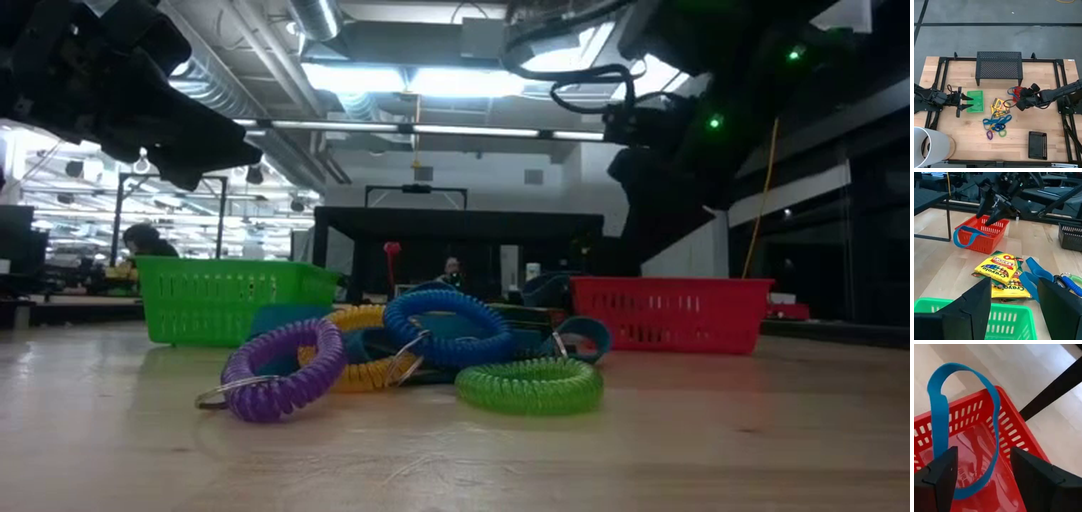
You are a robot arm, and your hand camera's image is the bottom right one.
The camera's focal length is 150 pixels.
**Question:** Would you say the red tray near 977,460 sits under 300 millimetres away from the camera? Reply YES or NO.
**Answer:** YES

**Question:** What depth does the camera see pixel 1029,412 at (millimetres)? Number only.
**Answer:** 195

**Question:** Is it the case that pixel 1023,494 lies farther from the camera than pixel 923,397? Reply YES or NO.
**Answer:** NO

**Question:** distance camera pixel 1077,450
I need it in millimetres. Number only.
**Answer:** 244

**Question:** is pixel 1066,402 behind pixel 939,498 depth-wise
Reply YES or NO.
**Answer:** YES

